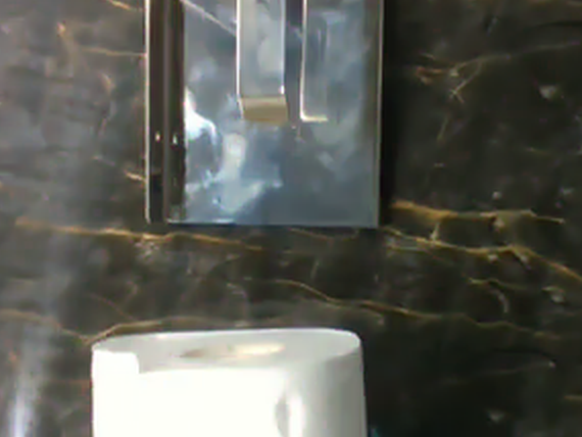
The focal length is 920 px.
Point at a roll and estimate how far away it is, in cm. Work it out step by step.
Pixel: (233, 399)
Edges: (94, 428), (364, 420)
Apparent span = √((364 − 94)² + (428 − 420)²) = 270 px
True span ≈ 9.9 cm
Depth = focal length × true span / apparent span = 920 × 9.9 / 270 = 33.7 cm
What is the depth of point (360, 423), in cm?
35.6
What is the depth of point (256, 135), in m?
0.406
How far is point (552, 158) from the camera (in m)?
0.406
